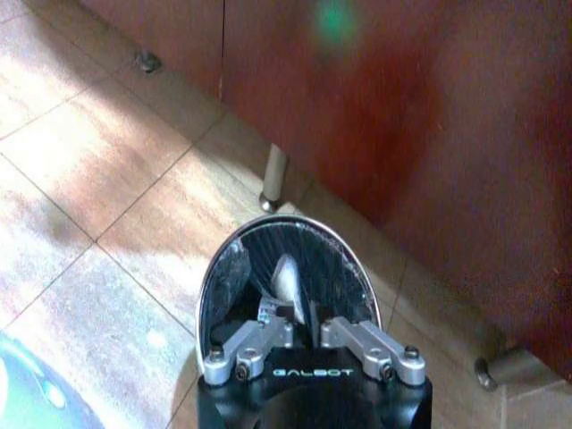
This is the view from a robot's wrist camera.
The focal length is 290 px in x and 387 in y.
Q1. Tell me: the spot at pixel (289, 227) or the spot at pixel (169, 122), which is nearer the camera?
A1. the spot at pixel (289, 227)

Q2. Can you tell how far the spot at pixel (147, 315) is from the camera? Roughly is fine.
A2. 580 mm

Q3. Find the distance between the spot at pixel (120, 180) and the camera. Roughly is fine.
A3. 691 mm

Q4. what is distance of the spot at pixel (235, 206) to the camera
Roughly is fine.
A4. 736 mm

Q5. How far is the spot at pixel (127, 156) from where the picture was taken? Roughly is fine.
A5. 721 mm

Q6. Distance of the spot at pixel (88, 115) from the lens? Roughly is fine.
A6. 741 mm

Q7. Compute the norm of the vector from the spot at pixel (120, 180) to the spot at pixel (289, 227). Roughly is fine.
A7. 496 mm

